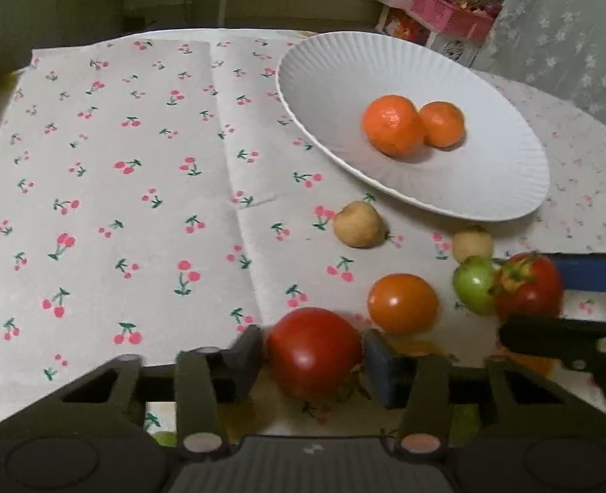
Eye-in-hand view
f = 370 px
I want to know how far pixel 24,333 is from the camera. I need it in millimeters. 137 millimeters
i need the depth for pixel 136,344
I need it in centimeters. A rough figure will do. 15 centimeters
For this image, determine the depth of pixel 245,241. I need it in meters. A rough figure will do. 0.19 meters
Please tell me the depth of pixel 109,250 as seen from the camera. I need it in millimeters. 172 millimeters
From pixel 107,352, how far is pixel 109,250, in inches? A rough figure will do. 2 inches
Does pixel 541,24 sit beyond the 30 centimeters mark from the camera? Yep
